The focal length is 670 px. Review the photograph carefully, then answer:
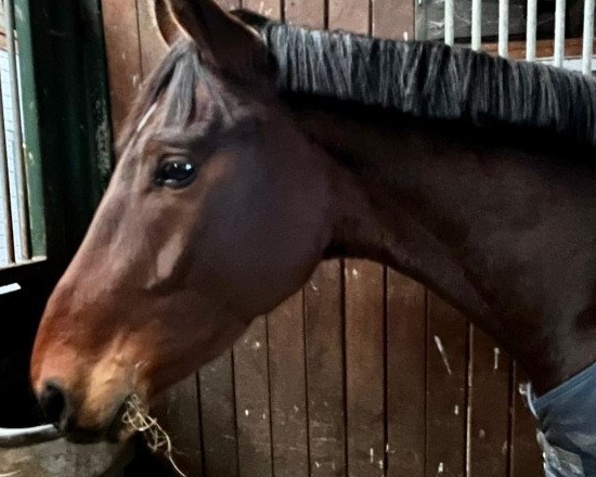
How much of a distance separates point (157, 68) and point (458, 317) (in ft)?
2.33

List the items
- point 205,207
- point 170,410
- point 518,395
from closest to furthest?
point 205,207
point 518,395
point 170,410

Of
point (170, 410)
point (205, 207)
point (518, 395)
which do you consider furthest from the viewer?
point (170, 410)

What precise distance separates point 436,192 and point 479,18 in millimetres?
480

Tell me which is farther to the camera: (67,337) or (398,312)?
(398,312)

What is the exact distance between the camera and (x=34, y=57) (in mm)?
1318

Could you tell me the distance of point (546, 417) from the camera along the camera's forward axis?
0.68 meters

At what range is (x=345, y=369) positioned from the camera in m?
1.28

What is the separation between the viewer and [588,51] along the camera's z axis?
1014mm

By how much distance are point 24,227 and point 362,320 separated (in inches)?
27.3

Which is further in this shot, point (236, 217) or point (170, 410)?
point (170, 410)

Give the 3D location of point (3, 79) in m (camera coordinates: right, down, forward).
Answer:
(-0.80, -0.43, 1.81)

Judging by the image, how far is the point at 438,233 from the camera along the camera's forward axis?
2.31ft

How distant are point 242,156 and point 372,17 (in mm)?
601

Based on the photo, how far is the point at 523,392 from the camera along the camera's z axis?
0.94 m

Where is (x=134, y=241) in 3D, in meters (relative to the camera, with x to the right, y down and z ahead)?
(-0.16, 0.00, 0.67)

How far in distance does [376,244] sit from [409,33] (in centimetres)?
57

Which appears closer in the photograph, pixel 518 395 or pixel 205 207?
pixel 205 207

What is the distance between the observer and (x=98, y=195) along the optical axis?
1427mm

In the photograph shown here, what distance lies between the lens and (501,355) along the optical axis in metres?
1.17

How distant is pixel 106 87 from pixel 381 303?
71 centimetres

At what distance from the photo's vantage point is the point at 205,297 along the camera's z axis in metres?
0.70

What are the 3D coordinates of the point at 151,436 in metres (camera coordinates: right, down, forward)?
(-0.32, 0.43, 1.46)
